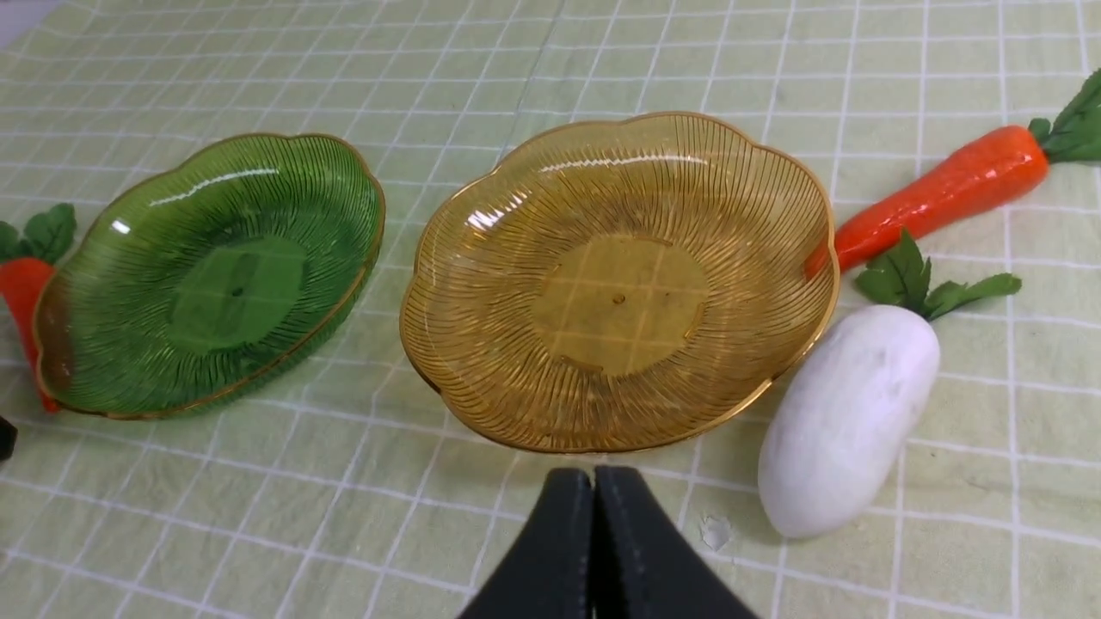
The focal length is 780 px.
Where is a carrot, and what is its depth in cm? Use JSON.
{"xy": [995, 168], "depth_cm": 43.9}
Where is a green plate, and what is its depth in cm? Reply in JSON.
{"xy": [204, 289], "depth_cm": 57.1}
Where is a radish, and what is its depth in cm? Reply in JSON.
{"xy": [854, 401], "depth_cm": 35.6}
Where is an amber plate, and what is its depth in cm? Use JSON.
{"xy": [613, 310], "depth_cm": 47.8}
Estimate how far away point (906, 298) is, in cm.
42.4
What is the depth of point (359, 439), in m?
0.461
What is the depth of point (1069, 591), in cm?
33.6
